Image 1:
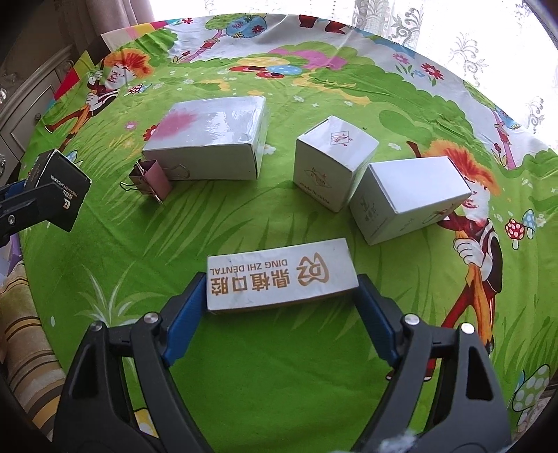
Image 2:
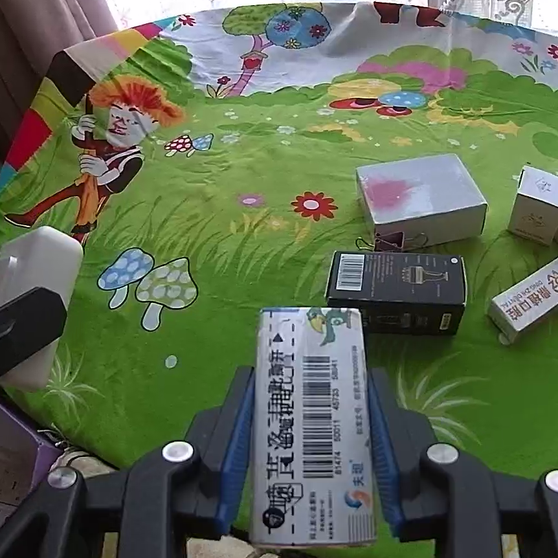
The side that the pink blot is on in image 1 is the left.
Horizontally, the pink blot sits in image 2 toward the right.
